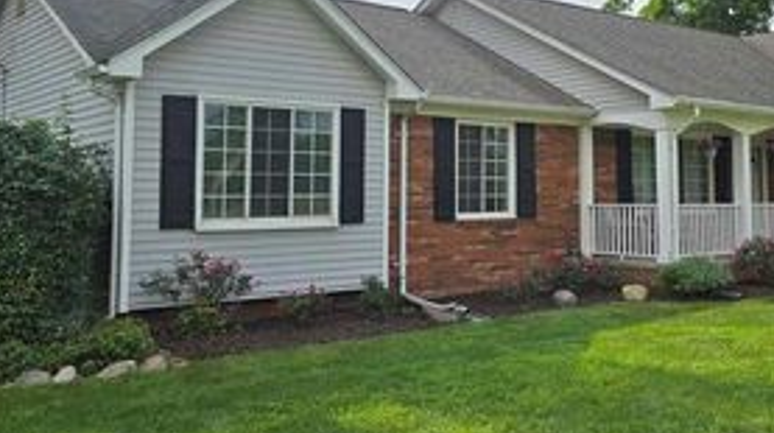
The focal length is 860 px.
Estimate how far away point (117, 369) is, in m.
7.479
